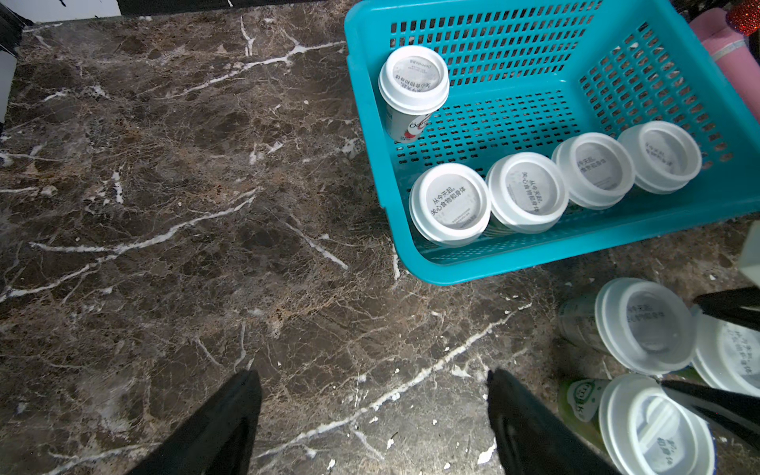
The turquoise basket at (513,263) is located 14.2 cm from the end effector's fingertips.
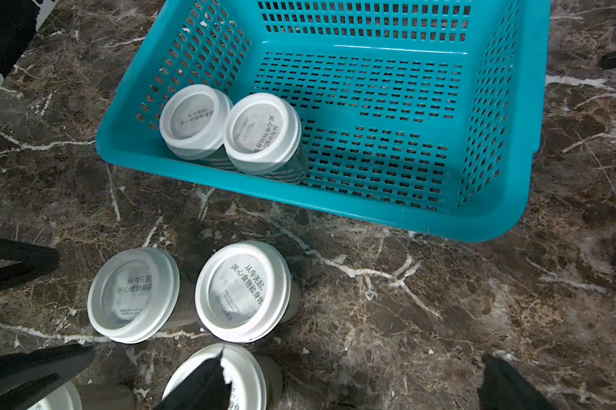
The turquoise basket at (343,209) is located 11.3 cm from the end effector's fingertips.
